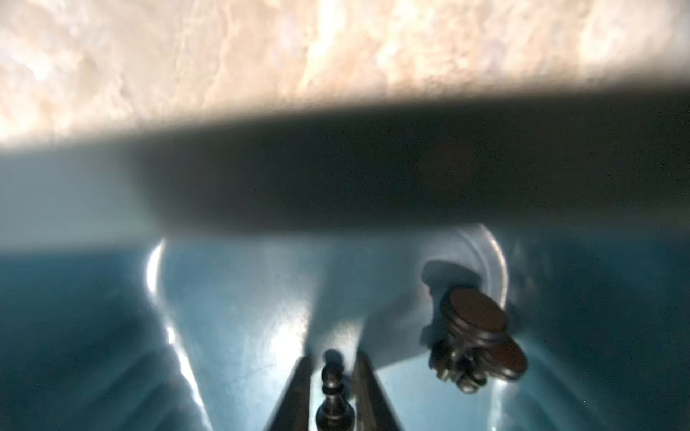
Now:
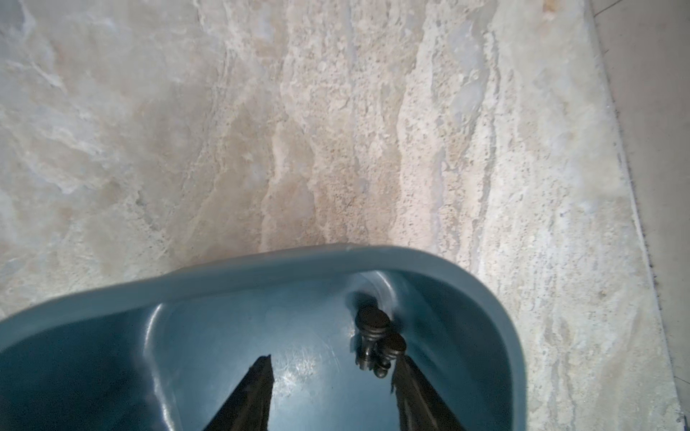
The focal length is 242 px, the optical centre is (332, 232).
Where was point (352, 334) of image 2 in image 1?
[427, 322]
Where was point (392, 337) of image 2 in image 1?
[506, 348]
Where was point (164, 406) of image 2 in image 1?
[184, 359]
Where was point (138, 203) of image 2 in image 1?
[123, 93]
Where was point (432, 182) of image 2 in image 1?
[673, 42]
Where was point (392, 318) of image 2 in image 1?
[505, 313]
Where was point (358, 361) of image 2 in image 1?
[434, 364]
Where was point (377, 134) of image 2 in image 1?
out of view
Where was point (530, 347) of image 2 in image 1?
out of view
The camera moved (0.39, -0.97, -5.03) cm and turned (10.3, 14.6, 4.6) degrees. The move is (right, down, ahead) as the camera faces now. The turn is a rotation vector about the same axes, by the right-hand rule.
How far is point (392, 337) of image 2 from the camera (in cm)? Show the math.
In image 1: (506, 348)
Lens distortion: small, but non-square pixels can throw off triangulation
Depth ≈ 13.0 cm
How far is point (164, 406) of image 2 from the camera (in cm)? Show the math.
In image 1: (184, 359)
Lens distortion: small, but non-square pixels can throw off triangulation
Depth ≈ 12.9 cm
